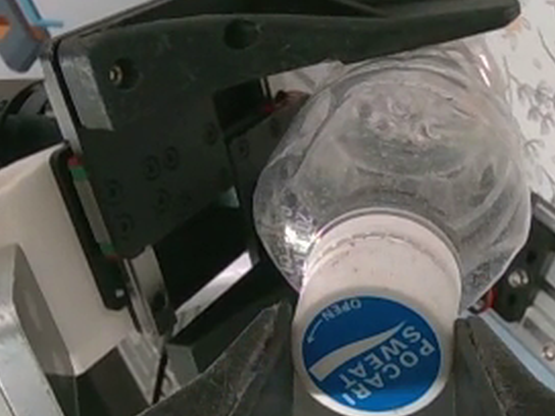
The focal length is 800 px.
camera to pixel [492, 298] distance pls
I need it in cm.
52.0 cm
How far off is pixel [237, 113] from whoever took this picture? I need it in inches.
10.1 in
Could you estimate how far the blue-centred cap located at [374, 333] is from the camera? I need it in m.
0.139 m
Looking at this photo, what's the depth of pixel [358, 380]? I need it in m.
0.143 m
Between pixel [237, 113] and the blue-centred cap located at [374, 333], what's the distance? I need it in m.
0.132 m
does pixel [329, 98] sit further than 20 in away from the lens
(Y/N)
N
